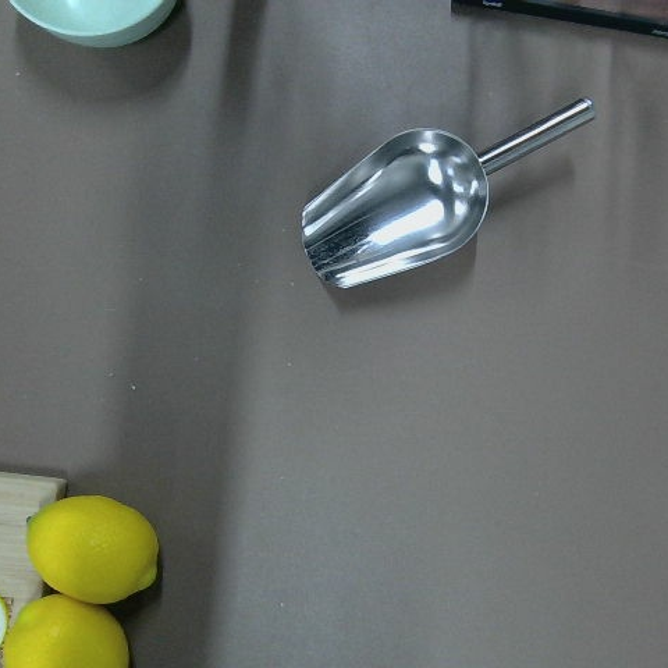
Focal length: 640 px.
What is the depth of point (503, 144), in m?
0.477
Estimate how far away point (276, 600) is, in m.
0.484
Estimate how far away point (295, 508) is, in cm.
49.0
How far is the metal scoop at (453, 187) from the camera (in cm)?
47.9
